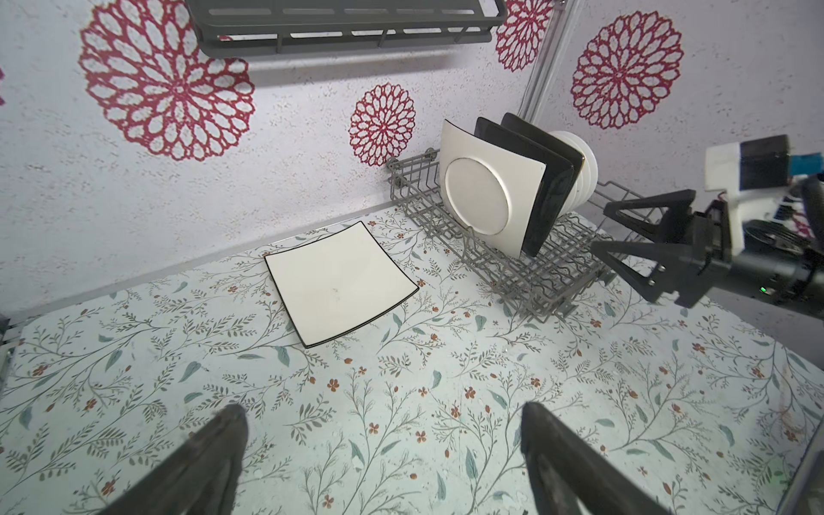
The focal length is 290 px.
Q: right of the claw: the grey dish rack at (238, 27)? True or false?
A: false
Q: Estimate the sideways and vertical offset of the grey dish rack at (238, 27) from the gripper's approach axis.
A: It's 16.4 cm left and 15.8 cm up in the gripper's frame.
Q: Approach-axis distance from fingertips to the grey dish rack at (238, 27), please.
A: 34.5 cm more.
